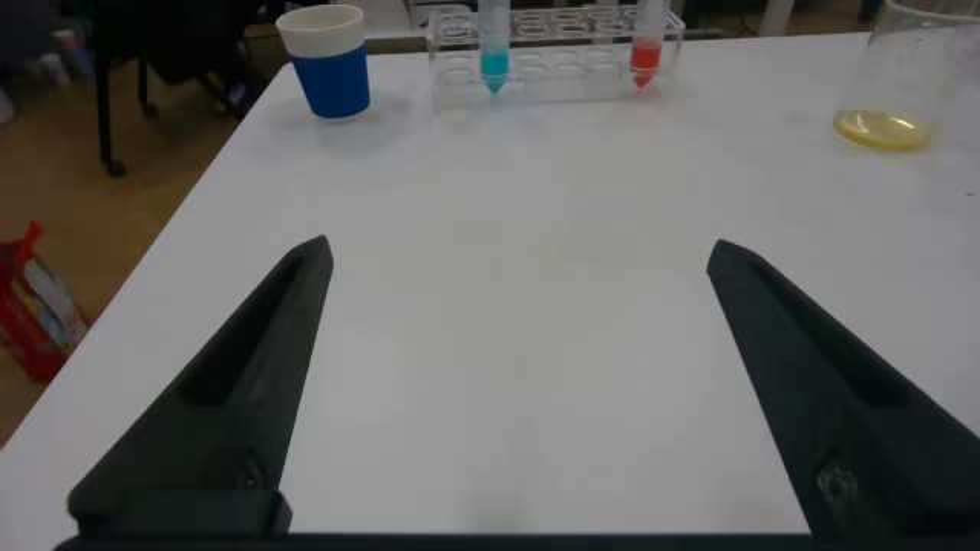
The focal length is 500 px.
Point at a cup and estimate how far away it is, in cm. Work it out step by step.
Position in the image: (328, 75)
Edge pixels: (294, 65), (365, 60)
Apparent span = sqrt((365 - 294)^2 + (65 - 60)^2) = 71 px
True span: about 6.2 cm
Depth = focal length * true span / apparent span = 500 * 6.2 / 71 = 43.7 cm
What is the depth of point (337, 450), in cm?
23.8
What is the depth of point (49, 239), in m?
1.570
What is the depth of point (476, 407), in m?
0.251
